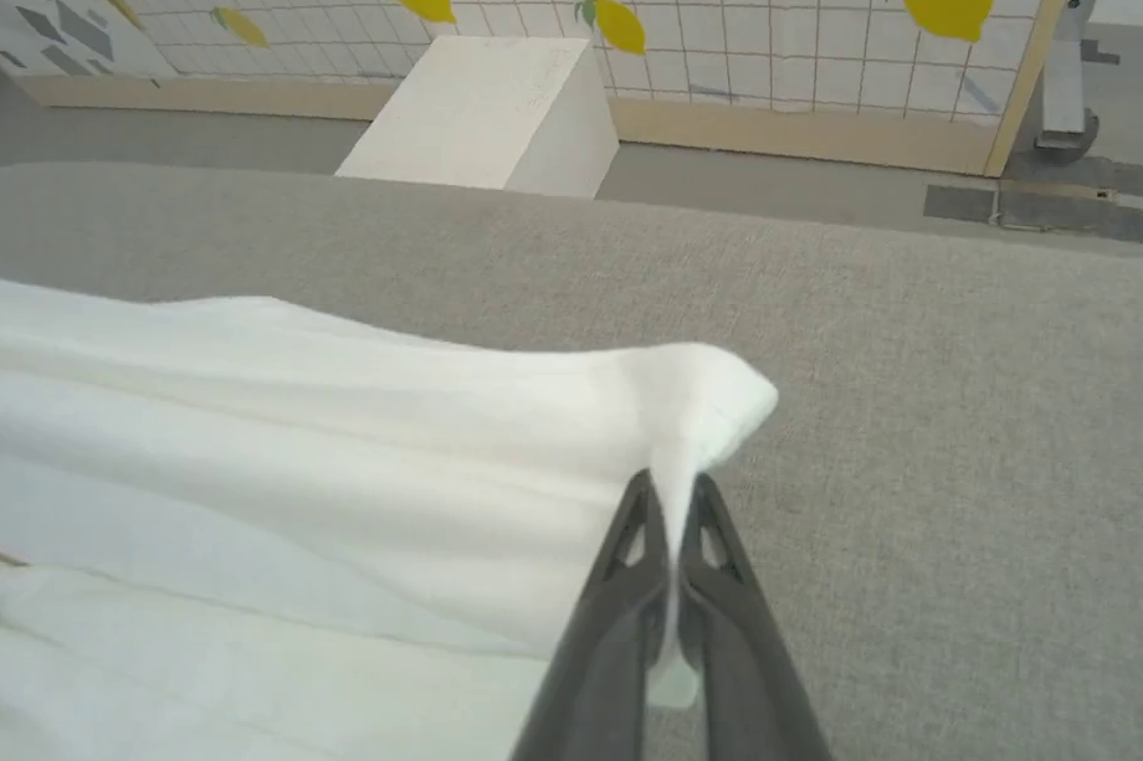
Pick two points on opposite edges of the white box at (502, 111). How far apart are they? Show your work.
Real size ≈ 27.0 cm
Edges: (388, 101), (611, 121)
Size in pixels = √((611 − 388)² + (121 − 101)²) = 224 px
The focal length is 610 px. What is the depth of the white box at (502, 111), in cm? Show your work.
Distance from the camera = focal length × real size / size in pixels = 610 × 27.0 / 224 = 73.5 cm
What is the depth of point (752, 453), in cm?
18.7
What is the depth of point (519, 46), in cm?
73.3
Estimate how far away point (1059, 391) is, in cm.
18.6
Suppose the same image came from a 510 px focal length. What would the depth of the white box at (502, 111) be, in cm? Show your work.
Distance from the camera = focal length × real size / size in pixels = 510 × 27.0 / 224 = 61.5 cm
